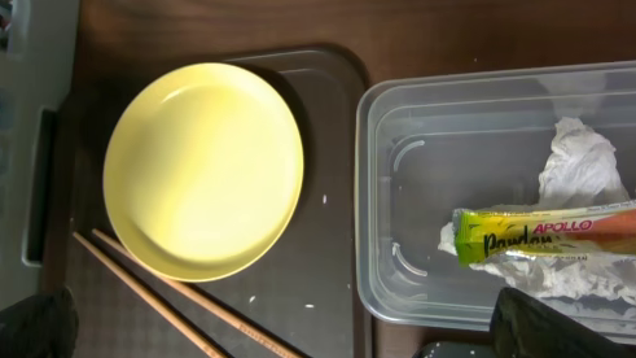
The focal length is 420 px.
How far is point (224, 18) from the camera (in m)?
0.397
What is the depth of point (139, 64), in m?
0.416
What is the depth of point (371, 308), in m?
0.302
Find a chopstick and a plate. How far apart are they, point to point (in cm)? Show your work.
Chopstick: pixel (185, 327), depth ≈ 35.5 cm
Plate: pixel (202, 162), depth ≈ 37.6 cm
Difference across the image ≈ 14.0 cm
Depth difference = 37.6 − 35.5 = 2.1 cm
Straight-line distance = √(difference across the image² + depth difference²) = √(14.0² + 2.1²) = 14.2 cm
